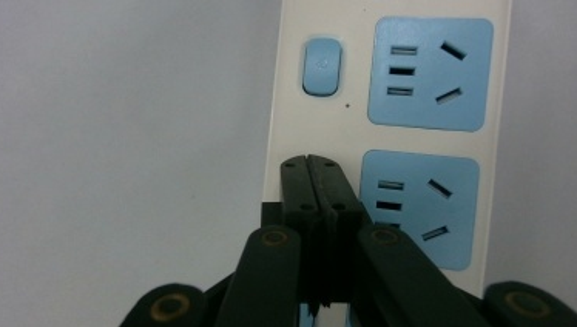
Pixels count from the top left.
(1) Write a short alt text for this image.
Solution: Black gripper above a white and blue power strip
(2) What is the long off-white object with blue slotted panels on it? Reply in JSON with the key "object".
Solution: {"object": "power strip"}
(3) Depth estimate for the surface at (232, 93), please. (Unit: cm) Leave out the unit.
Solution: 14.5
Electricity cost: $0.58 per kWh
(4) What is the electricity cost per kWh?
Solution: $0.58
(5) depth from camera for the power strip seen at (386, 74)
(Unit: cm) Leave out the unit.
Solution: 10.5
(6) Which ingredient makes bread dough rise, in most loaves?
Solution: Yeast
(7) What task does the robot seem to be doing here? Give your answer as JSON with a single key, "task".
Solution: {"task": "reaching toward a power strip with a closed gripper"}
